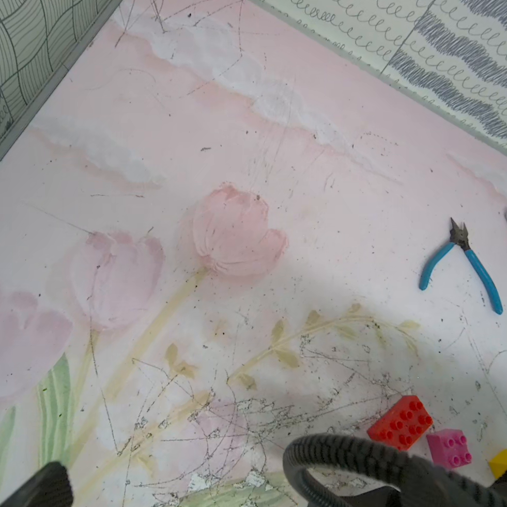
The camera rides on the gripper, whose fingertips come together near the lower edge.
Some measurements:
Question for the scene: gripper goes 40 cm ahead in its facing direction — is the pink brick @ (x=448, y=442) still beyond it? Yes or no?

no

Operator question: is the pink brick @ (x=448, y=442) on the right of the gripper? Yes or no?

yes

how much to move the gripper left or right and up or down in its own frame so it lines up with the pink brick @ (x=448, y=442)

22.0 cm right, 21.2 cm down

